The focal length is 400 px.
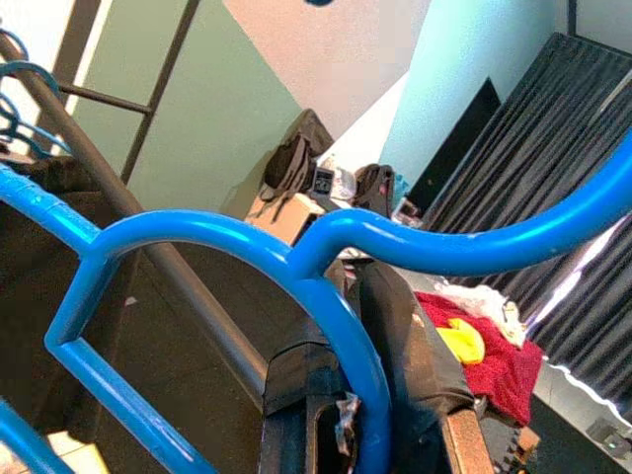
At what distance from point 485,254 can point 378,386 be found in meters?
0.027

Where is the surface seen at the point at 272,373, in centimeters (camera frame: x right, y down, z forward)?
(-0.8, 2.6, 7.3)

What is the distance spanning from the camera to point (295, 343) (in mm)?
69

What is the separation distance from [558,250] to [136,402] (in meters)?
0.119

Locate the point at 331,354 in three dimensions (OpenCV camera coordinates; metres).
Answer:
(0.003, 0.020, 0.067)

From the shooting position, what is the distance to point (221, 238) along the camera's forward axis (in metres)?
0.075

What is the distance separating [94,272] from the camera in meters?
0.103

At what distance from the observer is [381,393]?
6.4 centimetres

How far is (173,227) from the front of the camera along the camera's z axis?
7.3 cm

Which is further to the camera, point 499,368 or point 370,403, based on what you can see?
point 499,368

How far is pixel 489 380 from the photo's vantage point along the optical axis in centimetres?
106.6

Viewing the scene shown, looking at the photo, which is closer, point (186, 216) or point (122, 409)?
point (186, 216)

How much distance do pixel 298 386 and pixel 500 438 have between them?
1.212 meters

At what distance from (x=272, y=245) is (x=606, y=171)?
5.4 centimetres

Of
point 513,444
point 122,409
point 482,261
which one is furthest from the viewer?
point 513,444

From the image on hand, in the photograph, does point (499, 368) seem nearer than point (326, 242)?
No

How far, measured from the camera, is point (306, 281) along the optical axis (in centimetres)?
6.6

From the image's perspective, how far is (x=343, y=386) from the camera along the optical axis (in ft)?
0.206

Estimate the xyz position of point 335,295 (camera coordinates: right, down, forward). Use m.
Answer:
(0.003, 0.011, 0.066)

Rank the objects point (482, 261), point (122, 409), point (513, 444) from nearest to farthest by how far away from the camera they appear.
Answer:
1. point (482, 261)
2. point (122, 409)
3. point (513, 444)

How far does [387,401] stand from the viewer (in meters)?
0.064
